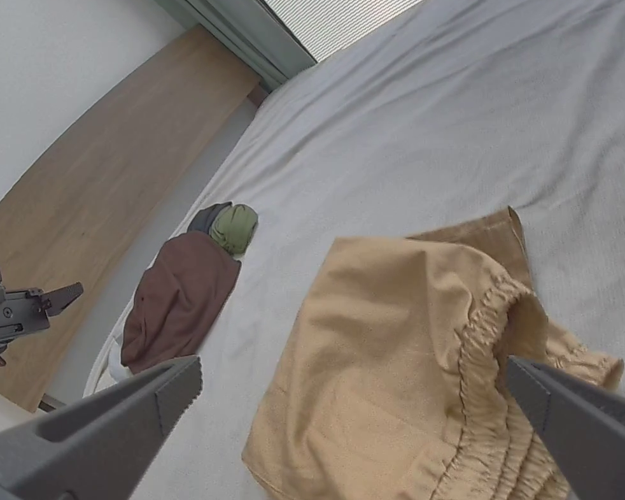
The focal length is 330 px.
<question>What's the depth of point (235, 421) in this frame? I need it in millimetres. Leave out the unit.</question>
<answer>364</answer>
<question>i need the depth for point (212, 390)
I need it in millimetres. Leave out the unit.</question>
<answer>427</answer>
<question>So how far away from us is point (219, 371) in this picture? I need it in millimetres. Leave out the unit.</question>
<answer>444</answer>
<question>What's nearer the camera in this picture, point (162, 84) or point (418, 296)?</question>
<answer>point (418, 296)</answer>
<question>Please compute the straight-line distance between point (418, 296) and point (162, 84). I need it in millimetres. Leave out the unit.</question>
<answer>1271</answer>
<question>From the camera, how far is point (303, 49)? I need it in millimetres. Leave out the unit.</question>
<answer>1241</answer>
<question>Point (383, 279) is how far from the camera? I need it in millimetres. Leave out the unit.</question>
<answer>256</answer>
